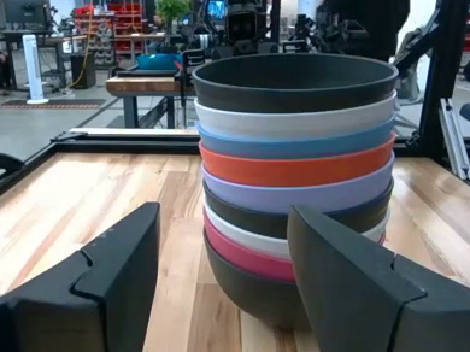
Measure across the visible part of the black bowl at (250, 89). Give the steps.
Real size ≈ 12.4 cm
Opposite edges: (194, 83), (394, 83)
Size in pixels = 394 - 194 = 200 px
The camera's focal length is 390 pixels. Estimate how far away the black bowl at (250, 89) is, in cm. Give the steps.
Depth = focal length · real size / size in pixels = 390 · 12.4 / 200 = 24.2 cm
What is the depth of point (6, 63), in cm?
500.4
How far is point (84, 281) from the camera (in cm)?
6.4
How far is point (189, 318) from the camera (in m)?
0.345
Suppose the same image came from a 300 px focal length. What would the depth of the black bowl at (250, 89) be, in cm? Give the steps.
Depth = focal length · real size / size in pixels = 300 · 12.4 / 200 = 18.6 cm
